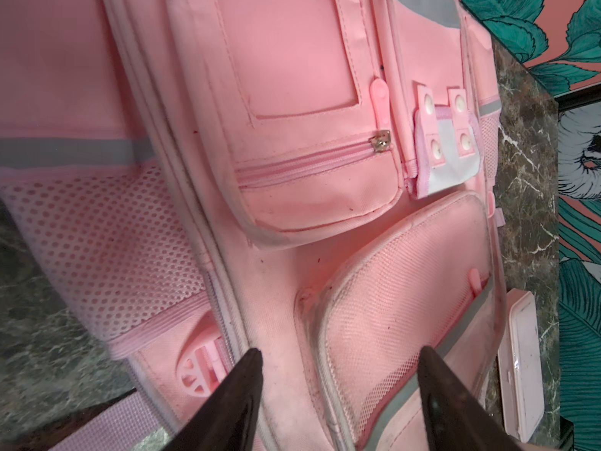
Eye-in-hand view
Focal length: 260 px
the grey reflective strip at (x=435, y=8) less than 10 cm from the end effector fingertips
Return a boolean.
false
Relative to the gripper's current aim, how far over and up or down is the zip at (x=265, y=175), in centimeters?
3.1 cm left, 5.1 cm up
How far is the white snap button at (x=427, y=99) from the tool's pointing line, up or down, in the wrist camera image, in centimeters?
7.4 cm up
